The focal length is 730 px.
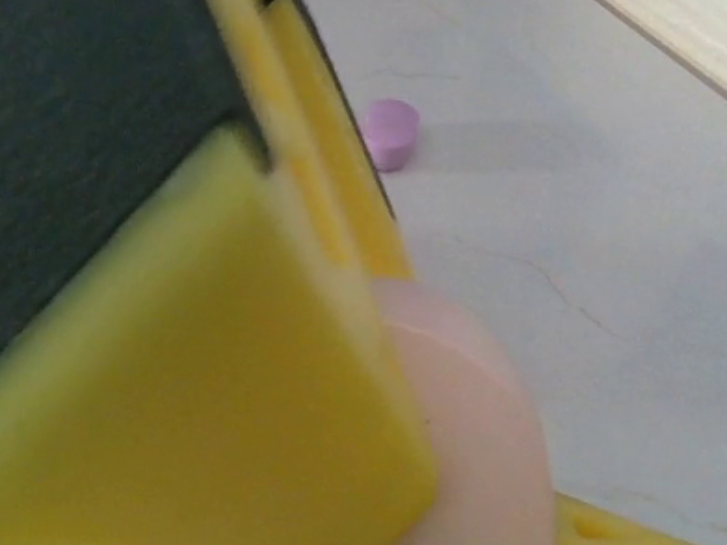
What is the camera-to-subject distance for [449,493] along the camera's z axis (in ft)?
0.224

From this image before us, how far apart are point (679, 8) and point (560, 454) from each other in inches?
19.48

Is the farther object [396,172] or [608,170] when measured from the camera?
[608,170]

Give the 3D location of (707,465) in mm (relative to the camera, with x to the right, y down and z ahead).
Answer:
(180, 101, 386)

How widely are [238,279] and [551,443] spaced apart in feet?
1.192

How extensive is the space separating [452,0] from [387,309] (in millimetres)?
686

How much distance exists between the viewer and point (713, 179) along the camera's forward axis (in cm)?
56.2

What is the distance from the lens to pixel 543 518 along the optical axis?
7.1 centimetres

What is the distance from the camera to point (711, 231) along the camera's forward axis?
51.8 centimetres

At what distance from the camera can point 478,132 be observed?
561mm

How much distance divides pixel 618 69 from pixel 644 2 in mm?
112

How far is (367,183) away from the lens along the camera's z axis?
109 mm

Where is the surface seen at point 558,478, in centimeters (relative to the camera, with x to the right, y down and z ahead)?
(9.8, 10.3, 36.9)

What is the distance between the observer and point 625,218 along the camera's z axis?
1.688 feet

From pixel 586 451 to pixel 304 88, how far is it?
0.325 metres

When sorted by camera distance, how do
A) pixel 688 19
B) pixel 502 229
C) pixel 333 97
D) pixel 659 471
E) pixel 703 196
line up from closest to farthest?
pixel 333 97 < pixel 659 471 < pixel 502 229 < pixel 703 196 < pixel 688 19

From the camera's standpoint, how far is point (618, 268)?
0.479m

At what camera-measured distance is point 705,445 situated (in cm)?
39.5

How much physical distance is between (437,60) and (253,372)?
610 mm

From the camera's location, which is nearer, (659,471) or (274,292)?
(274,292)

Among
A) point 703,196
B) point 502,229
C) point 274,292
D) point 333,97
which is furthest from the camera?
point 703,196

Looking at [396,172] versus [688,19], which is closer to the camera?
[396,172]

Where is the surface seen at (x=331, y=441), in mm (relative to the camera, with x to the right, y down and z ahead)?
(-2, 13, 55)
